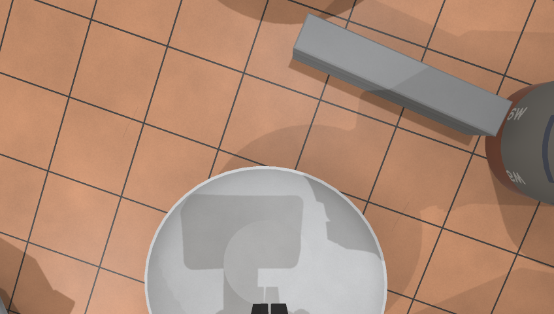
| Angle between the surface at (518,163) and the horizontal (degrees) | 90° |
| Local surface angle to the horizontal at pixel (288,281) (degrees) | 0° |
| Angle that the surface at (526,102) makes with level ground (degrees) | 90° |
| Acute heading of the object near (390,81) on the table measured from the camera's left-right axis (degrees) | 23° |
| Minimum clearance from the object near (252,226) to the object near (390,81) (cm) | 5.4 centimetres |
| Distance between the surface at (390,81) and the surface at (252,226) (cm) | 11.1 centimetres |
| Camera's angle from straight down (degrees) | 6° |
